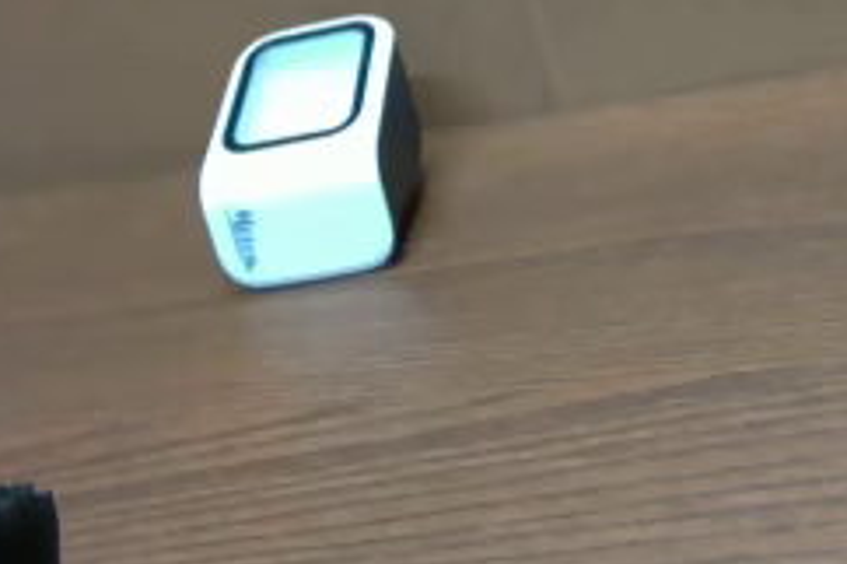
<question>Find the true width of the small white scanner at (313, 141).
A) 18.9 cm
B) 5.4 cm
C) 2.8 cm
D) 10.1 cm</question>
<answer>D</answer>
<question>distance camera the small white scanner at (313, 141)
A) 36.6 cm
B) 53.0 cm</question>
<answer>B</answer>
